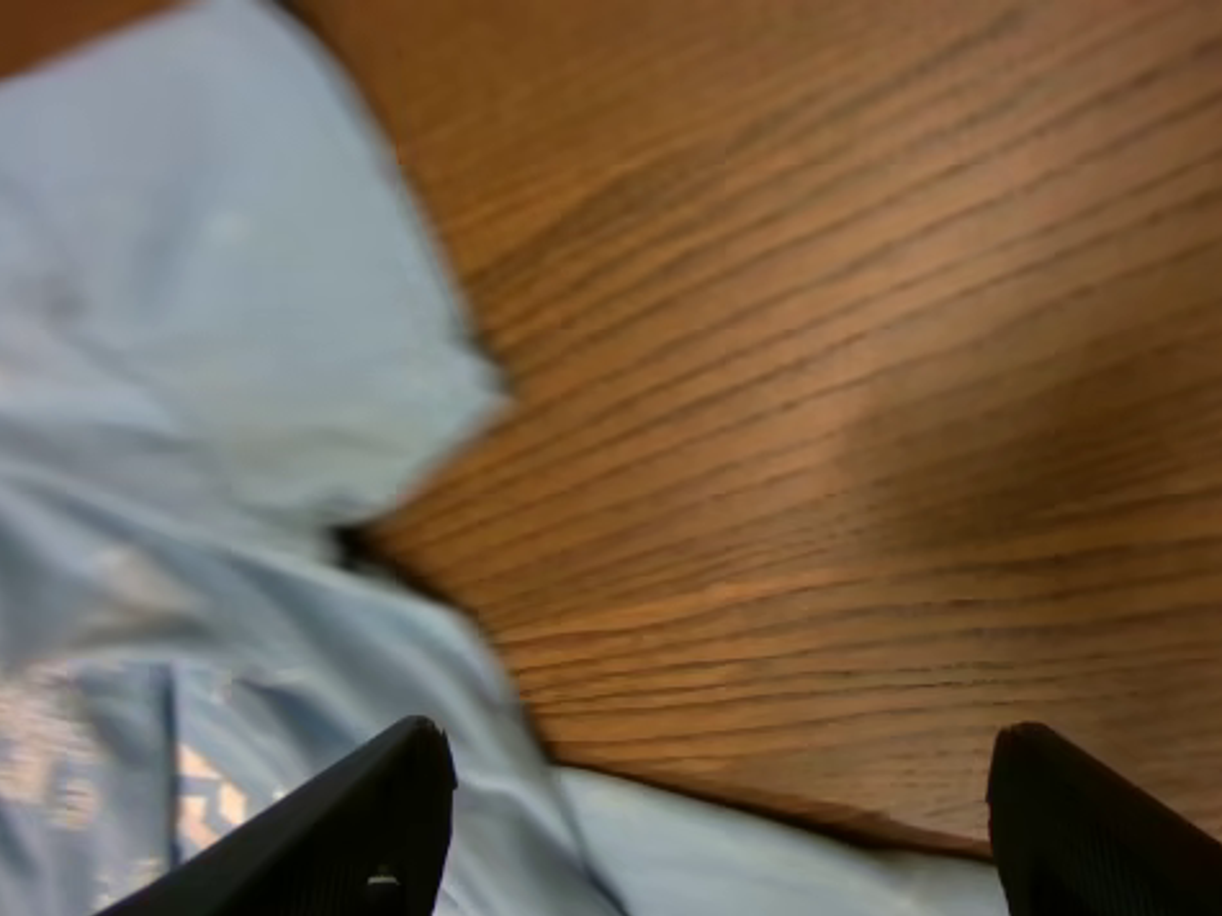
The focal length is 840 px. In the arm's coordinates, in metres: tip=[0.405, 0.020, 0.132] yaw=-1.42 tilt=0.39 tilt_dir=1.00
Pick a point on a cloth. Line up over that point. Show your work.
Cloth: at (196, 374)
Spot straight below the gripper: (871, 505)
Gap right in the picture ≈ -0.237 m
Gap up in the picture ≈ 0.028 m
Picture right, in the arm's axes = (cos(yaw), sin(yaw)) = (cos(-1.42), sin(-1.42)) = (0.150, -0.989)
Picture up, in the arm's axes = (-sin(yaw), cos(yaw)) = (0.989, 0.150)
Move = gap right * picture right + gap up * picture up = -0.237 * (0.150, -0.989) + 0.028 * (0.989, 0.150) = (-0.008, 0.239) m
Target = tip + move = (0.405, 0.020) + (-0.008, 0.239) = (0.397, 0.259) m
Distance to move = sqrt((-0.008)^2 + 0.239^2) = 0.239 m
Lined up before the move (within 0.02 m)? 0.239 >= 0.02, so no
